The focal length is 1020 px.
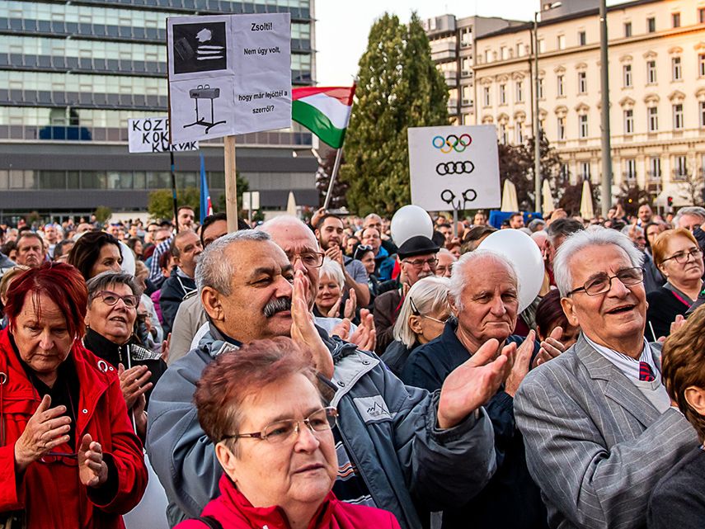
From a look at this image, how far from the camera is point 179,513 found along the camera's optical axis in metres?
3.74

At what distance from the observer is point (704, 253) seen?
10.0 m

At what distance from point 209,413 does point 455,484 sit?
3.20 feet

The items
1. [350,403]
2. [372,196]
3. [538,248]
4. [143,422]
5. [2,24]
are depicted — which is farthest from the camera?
[2,24]

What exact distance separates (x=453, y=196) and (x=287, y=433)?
29.1 ft

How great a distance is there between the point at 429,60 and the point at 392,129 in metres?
4.83

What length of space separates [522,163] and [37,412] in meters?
68.0

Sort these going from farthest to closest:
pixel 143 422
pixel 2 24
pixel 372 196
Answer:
pixel 2 24 > pixel 372 196 > pixel 143 422

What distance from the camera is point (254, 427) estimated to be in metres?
2.88

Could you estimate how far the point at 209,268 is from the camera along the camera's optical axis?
4.02 meters

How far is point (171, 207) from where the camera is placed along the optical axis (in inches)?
2408

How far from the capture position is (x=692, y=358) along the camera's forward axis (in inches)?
133

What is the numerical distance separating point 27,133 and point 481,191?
72073 mm

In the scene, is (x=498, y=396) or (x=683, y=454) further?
(x=498, y=396)

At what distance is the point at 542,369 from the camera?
3.89 m

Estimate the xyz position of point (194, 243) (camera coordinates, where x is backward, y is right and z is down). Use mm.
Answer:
(-8490, -1321, -179)

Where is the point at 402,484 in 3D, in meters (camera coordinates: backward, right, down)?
(-3.61, 0.18, 0.78)

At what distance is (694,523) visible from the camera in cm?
308

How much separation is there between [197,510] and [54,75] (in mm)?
79711

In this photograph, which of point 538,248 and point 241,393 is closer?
point 241,393

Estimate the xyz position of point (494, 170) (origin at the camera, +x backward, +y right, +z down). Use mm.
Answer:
(-11667, 1625, -1077)

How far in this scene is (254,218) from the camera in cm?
3987

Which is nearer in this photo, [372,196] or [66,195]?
[372,196]
